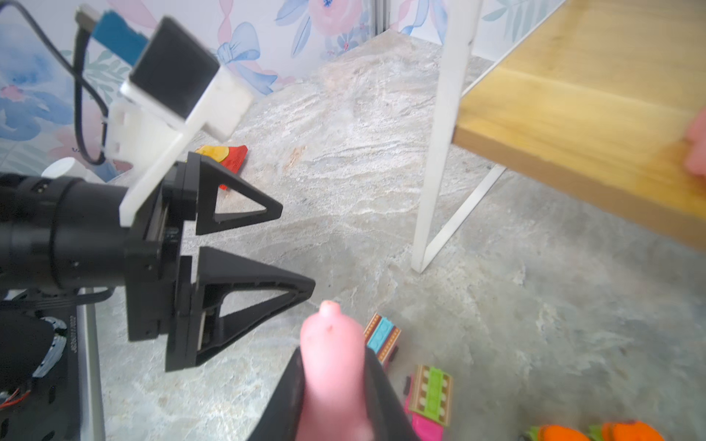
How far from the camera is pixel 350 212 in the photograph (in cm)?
31.3

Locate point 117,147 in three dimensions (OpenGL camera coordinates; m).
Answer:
(-0.110, 0.034, -0.126)

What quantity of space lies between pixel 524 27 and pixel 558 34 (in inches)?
14.56

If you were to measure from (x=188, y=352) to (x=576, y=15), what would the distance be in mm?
310

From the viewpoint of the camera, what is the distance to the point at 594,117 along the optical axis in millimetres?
115

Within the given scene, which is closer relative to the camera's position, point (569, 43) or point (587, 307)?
point (569, 43)

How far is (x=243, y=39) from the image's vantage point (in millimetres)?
485

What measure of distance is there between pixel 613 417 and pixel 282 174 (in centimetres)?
39.2

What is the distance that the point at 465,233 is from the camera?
0.273 m

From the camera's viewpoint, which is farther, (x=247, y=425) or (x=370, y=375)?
(x=247, y=425)

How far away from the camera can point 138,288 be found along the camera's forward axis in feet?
0.396

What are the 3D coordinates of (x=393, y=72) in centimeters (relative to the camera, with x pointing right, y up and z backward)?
(11.7, 27.1, -48.7)

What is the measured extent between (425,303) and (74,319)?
386 millimetres

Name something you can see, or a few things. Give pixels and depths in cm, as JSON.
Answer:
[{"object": "pink pig", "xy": [330, 366], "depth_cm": 7.7}]

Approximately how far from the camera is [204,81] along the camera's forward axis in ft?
0.376

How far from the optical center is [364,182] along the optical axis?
1.111ft

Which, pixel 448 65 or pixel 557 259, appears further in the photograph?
pixel 557 259

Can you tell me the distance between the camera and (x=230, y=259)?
0.130 meters
